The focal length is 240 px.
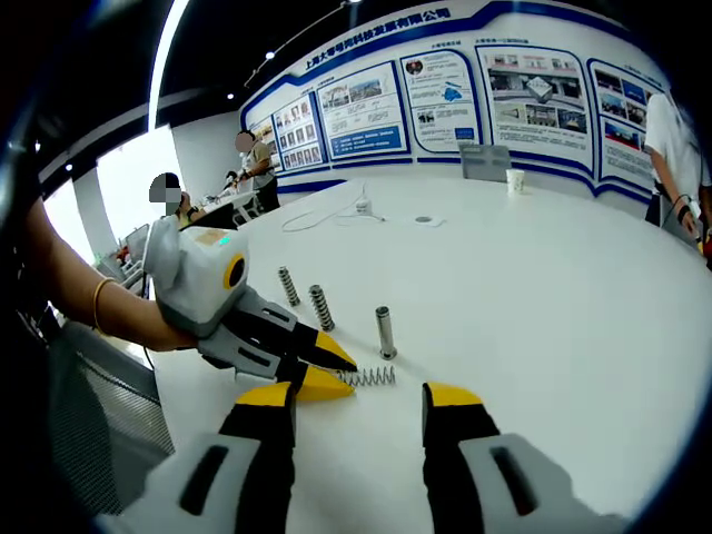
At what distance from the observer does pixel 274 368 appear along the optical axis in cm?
15.6

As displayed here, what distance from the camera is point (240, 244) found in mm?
150

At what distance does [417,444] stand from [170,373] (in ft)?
1.026

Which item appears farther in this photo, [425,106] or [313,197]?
[425,106]

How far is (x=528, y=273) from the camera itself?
283 mm

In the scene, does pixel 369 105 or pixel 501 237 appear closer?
pixel 501 237

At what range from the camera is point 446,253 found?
374mm

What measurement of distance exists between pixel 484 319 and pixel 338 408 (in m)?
0.178

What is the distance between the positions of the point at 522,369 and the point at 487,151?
1881mm

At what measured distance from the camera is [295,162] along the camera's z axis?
10.978 ft

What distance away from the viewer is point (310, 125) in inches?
107.50

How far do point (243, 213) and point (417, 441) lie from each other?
2407mm

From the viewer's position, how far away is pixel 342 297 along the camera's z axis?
317 millimetres

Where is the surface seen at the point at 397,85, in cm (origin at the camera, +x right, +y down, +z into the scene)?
(37.4, -189.6, 174.3)

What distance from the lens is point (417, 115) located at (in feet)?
6.035

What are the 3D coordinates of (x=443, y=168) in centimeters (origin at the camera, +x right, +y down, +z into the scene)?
(81.3, -104.4, 202.3)

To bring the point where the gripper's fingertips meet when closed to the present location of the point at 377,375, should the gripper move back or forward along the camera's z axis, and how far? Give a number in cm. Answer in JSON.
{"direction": "forward", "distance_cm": 7.0}

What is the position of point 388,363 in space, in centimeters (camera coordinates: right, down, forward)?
(2.7, 8.4, 21.1)

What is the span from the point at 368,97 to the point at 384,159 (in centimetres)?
76.7

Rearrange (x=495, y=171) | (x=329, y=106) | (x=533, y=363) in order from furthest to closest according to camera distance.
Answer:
(x=329, y=106), (x=495, y=171), (x=533, y=363)

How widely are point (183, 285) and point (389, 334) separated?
16.9 centimetres

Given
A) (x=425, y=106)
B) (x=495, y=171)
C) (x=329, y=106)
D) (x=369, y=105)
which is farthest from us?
(x=329, y=106)

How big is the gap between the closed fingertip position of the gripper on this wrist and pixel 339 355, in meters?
0.077

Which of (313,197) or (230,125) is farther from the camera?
(230,125)

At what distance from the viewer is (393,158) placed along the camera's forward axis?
2312 mm

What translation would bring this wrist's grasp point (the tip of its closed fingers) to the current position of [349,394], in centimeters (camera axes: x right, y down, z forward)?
(-1.3, 4.1, 5.8)

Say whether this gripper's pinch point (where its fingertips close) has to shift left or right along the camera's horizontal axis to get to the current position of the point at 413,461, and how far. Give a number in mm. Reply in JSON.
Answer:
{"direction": "right", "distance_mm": 34}
